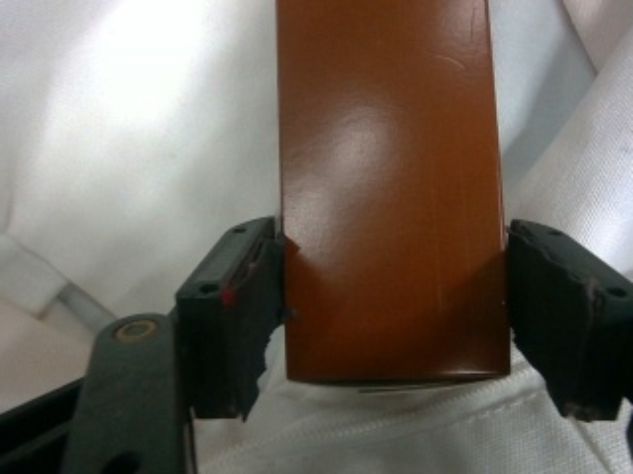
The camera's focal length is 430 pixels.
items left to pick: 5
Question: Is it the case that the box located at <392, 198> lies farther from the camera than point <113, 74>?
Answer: nope

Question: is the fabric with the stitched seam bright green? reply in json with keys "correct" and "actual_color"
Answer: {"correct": false, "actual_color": "white"}

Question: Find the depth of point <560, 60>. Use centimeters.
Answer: 14.8

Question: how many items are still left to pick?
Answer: 5 items

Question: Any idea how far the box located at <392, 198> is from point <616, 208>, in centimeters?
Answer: 7.5

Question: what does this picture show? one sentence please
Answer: a brown, slightly shiny box sits between two dark gripper fingers, with white fabric behind it.

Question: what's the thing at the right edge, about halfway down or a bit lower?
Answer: a dark gripper finger

